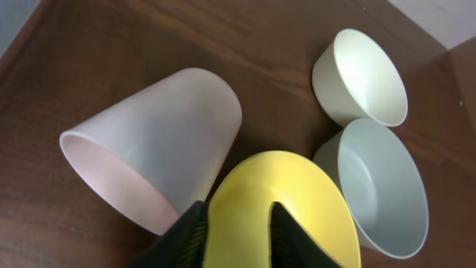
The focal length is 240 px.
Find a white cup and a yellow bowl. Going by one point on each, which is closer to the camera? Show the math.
White cup: pixel (358, 84), depth ≈ 31.8 cm
Yellow bowl: pixel (277, 177), depth ≈ 18.9 cm
Comparison: 18.9 < 31.8
Closer: yellow bowl
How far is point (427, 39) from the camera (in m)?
0.53
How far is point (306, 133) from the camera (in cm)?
24.8
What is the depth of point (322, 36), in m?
0.33
